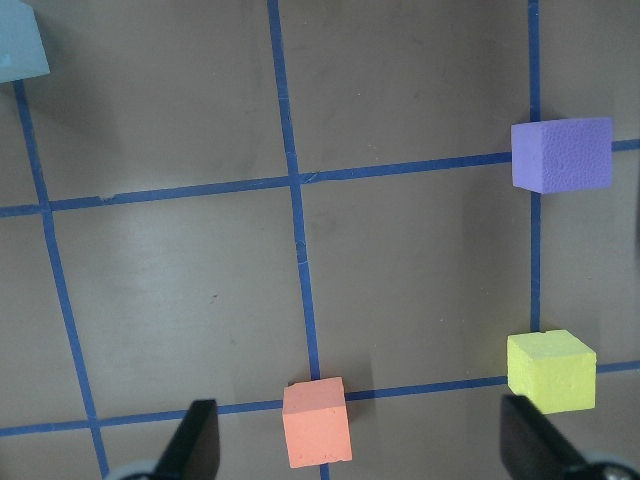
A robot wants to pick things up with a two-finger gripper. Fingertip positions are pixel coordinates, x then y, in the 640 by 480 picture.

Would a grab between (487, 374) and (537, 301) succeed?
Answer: No

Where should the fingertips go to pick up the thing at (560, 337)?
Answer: [[522, 398], [579, 331]]

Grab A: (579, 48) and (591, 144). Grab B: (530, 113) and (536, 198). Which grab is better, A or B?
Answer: B

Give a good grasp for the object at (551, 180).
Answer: [[554, 110], [566, 196]]

